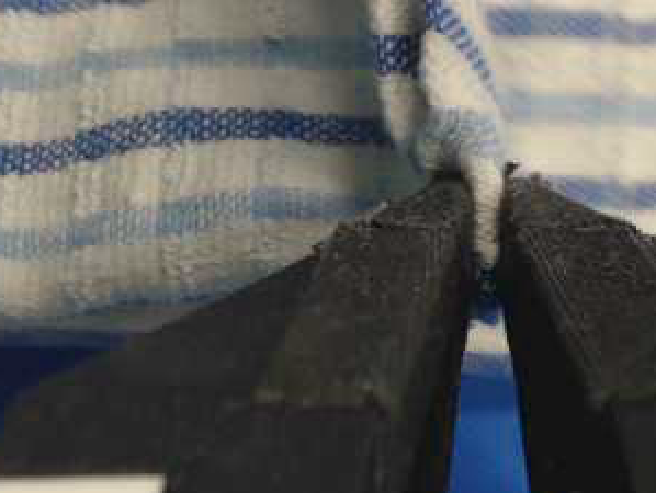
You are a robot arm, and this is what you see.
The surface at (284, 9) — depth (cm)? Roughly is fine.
20
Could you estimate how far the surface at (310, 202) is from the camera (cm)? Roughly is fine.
19
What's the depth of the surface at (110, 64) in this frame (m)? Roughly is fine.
0.20
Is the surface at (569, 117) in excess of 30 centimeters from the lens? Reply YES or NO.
NO
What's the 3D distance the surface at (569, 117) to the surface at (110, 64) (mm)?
66
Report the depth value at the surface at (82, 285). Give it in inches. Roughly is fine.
8
